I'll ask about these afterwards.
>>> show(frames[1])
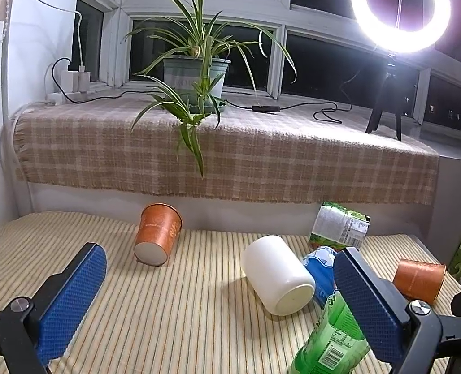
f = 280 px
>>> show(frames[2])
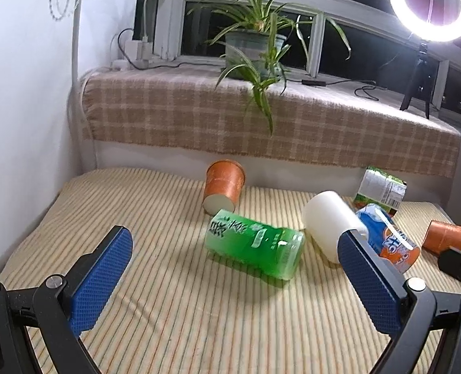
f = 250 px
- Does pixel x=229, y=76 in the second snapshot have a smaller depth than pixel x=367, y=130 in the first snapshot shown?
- yes
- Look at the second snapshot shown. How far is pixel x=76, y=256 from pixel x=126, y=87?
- 32.2 centimeters
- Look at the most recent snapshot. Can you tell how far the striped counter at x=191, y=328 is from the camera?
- 23.7 centimeters
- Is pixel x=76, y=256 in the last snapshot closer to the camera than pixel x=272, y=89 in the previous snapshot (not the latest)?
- yes
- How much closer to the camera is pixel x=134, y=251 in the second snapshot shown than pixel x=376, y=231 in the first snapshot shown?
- 26.2 centimeters
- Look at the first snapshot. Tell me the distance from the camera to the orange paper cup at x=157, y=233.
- 39.7 centimeters
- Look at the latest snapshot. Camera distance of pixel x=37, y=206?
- 36.8 centimeters
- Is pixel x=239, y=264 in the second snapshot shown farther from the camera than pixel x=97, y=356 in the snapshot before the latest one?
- yes
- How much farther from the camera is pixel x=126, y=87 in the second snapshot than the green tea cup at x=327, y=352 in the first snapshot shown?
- 22.8 centimeters
